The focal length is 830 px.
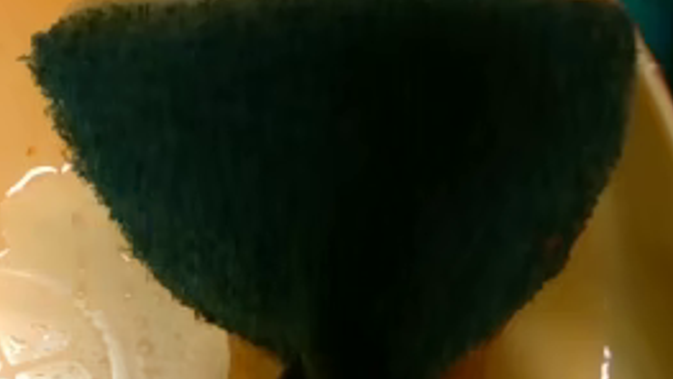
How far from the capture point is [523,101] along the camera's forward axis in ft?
0.229

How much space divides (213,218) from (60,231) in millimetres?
44

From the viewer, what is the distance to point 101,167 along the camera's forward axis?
7.9cm

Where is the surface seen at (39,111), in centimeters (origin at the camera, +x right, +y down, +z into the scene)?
(-3.7, -1.0, 10.5)

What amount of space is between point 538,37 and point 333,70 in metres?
0.018

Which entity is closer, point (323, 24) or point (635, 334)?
point (323, 24)

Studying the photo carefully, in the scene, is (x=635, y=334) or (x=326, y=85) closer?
(x=326, y=85)

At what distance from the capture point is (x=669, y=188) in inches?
3.67

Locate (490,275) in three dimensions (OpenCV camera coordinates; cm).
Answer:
(1.3, 0.7, 7.4)

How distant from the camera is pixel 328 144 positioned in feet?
0.225

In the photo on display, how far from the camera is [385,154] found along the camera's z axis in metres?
0.068

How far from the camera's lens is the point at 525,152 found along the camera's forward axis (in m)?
0.071

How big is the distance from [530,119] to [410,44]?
0.040 ft

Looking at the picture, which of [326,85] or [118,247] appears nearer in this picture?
[326,85]

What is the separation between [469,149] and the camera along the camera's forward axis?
0.227ft

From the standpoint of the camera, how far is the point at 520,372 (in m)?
0.108

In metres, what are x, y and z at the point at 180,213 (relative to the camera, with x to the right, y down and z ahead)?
(-0.014, 0.002, 0.076)

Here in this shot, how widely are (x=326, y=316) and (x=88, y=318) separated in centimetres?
5.2

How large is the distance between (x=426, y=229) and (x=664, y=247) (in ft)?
0.131

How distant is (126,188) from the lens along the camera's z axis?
78mm
